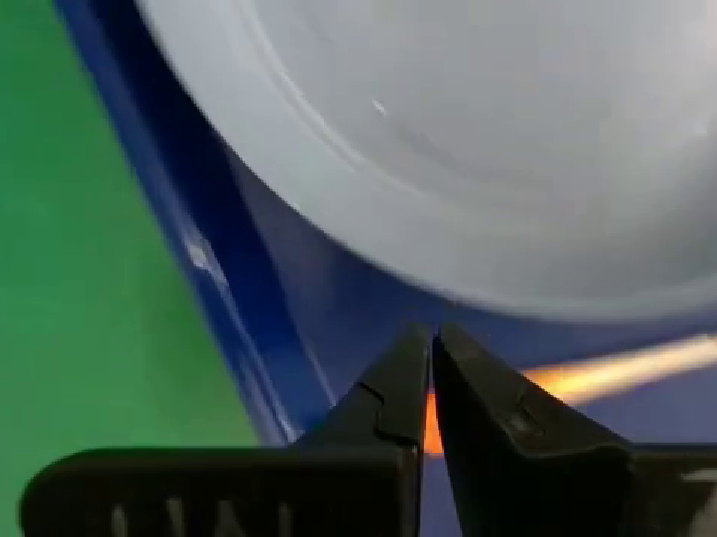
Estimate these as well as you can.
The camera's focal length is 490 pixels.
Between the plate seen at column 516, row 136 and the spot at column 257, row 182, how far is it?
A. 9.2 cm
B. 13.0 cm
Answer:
A.
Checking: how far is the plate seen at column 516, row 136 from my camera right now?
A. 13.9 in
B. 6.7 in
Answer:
B.
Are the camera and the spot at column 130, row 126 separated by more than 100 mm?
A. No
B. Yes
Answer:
B.
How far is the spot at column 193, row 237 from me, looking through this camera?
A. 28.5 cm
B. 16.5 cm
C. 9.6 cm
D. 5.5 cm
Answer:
B.
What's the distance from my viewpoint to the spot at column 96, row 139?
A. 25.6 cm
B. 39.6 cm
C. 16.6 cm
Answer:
C.
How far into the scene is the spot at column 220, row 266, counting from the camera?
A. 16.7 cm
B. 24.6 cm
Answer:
A.
